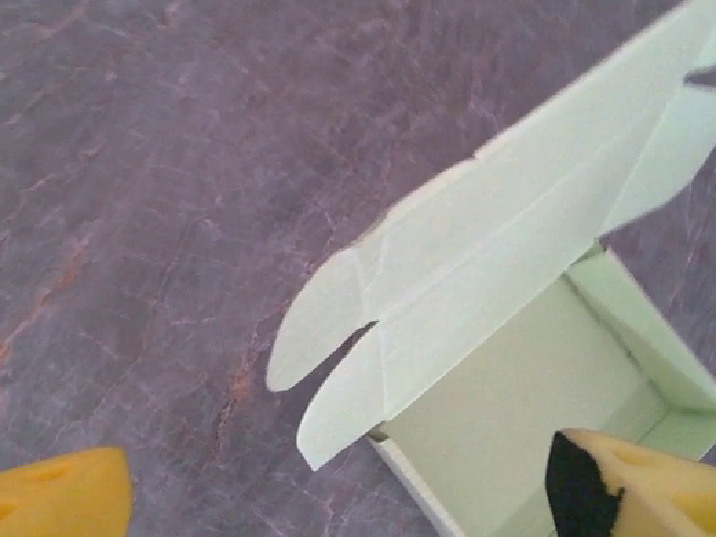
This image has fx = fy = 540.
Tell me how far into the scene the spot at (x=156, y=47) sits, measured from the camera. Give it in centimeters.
About 29.0 cm
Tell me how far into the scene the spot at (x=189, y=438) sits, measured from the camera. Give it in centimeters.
About 25.4 cm
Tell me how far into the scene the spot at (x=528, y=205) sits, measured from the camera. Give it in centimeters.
About 17.6 cm
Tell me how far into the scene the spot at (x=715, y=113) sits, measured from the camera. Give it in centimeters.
About 21.8 cm
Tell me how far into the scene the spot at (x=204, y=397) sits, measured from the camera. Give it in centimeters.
About 26.0 cm
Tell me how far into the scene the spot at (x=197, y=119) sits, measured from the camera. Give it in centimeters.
About 28.7 cm
